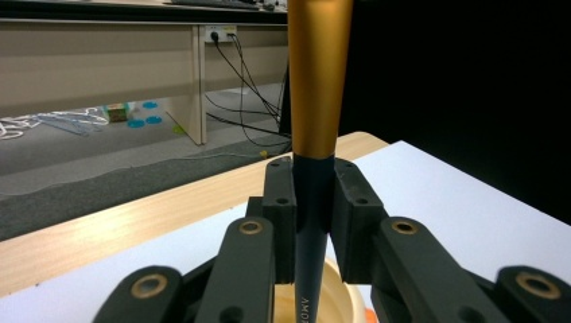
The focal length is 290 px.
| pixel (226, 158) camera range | 1.73m |
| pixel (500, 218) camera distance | 0.42m |
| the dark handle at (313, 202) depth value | 0.09m |
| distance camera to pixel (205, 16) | 1.31m |
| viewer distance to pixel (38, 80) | 1.15m |
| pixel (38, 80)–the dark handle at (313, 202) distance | 1.49m |
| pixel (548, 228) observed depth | 0.41m |
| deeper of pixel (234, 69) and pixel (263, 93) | Pixel (263, 93) |
